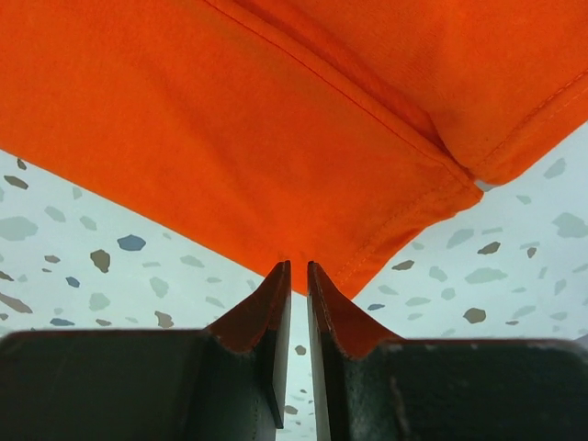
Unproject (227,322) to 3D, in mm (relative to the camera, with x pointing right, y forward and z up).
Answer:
(-17, 85, -22)

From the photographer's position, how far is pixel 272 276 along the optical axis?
126 millimetres

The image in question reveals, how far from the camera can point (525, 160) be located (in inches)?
6.01

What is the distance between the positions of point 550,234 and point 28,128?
0.27 metres

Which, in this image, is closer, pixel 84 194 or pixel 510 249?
pixel 84 194

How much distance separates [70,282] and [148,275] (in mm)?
52

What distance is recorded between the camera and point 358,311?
9.3cm

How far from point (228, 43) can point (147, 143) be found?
58 mm

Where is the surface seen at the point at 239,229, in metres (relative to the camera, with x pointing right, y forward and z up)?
(-0.033, 0.192, -0.002)

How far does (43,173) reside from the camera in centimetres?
17.3

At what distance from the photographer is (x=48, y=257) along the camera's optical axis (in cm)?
21.0

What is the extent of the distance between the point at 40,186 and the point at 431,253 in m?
0.21

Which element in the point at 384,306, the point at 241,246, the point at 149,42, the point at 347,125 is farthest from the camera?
the point at 384,306

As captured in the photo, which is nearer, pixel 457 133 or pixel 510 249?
pixel 457 133

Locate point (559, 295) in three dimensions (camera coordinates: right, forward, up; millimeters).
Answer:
(168, 232, -45)

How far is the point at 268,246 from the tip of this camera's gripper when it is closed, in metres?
0.05

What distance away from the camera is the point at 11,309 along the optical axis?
241mm

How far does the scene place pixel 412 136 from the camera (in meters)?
0.16

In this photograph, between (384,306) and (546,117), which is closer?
(546,117)

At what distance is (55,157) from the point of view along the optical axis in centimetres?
16.5

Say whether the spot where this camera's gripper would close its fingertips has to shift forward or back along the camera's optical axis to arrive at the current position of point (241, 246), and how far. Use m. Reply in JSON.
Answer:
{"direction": "forward", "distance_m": 0.050}

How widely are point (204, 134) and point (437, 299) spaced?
0.18 m

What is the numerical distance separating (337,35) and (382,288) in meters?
0.15

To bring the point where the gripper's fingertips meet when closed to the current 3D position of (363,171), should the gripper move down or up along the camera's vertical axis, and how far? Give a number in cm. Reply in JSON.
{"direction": "up", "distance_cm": 4.4}

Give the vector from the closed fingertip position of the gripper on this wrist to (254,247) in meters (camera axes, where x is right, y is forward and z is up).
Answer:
(-0.024, 0.051, 0.006)

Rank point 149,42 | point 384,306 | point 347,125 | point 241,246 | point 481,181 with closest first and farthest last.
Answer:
point 149,42 < point 347,125 < point 481,181 < point 241,246 < point 384,306

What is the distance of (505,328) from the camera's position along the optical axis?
0.26m
